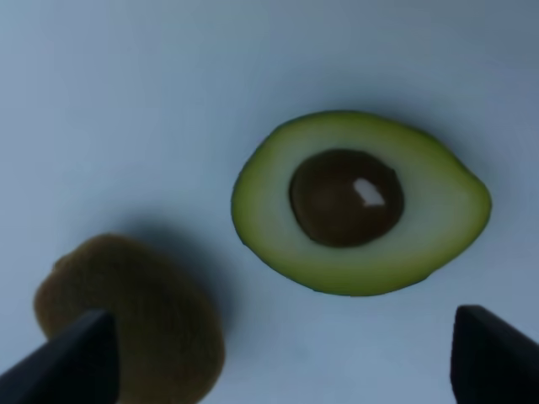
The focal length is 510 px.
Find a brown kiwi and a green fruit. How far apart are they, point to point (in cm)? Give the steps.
Brown kiwi: pixel (167, 321), depth ≈ 20.6 cm
Green fruit: pixel (352, 202), depth ≈ 19.2 cm
Offset in the image plane ≈ 8.6 cm
Depth offset = 20.6 − 19.2 = 1.4 cm
Distance = √(offset in the image plane² + depth offset²) = √(8.6² + 1.4²) = 8.7 cm
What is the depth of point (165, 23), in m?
0.23
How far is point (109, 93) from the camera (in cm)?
23.3
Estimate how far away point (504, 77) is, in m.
0.23
